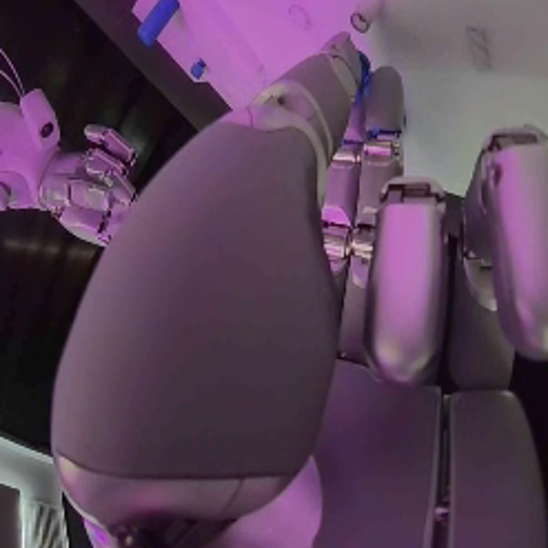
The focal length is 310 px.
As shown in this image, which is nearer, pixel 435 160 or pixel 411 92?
pixel 411 92

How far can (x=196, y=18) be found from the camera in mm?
199

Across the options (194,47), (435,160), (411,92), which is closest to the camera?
(411,92)

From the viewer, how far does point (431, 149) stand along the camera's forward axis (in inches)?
6.96

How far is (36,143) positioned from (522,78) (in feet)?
1.427

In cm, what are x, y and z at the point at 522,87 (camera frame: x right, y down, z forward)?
(10.9, -5.8, 9.3)

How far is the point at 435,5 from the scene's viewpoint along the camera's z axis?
0.090 m

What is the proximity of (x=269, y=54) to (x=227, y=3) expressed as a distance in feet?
0.147

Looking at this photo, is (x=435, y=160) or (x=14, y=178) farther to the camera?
(x=14, y=178)

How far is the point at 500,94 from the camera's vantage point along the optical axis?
0.343 feet

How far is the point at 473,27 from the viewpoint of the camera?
0.285 feet

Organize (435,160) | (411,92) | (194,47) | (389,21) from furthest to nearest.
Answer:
(194,47)
(435,160)
(411,92)
(389,21)

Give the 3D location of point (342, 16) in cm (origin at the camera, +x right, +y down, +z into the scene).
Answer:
(3.6, -10.4, 12.7)

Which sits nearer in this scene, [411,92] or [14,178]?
[411,92]

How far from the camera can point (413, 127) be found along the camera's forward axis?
6.70 inches

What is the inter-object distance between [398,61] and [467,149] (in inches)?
2.50

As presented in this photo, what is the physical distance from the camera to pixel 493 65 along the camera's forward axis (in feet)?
0.312

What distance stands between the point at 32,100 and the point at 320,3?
345 mm

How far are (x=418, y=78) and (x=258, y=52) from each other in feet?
0.431

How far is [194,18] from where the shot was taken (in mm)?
199

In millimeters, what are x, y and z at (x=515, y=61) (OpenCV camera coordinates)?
(100, -63, 85)

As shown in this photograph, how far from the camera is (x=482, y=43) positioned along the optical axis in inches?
3.54

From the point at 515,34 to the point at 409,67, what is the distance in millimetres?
60
